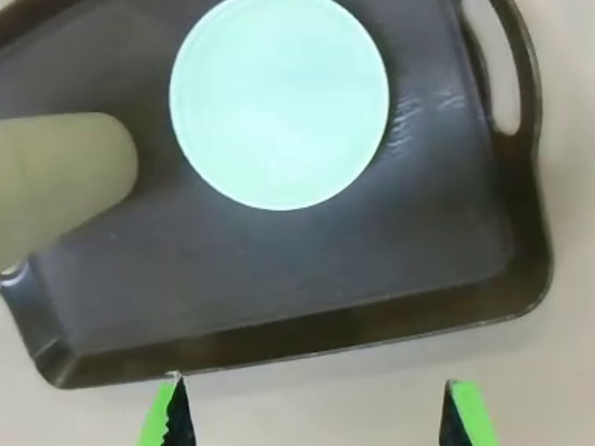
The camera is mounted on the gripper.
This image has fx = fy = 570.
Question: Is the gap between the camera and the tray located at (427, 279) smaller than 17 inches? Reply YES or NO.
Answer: YES.

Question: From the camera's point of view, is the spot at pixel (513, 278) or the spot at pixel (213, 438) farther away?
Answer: spot at pixel (213, 438)

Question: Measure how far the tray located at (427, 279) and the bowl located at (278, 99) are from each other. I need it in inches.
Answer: 5.5

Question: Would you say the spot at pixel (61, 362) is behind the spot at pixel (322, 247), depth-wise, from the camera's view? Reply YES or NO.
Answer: YES.

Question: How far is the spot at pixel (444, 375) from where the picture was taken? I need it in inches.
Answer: 13.9

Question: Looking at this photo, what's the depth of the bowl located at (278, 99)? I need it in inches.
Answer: 13.0

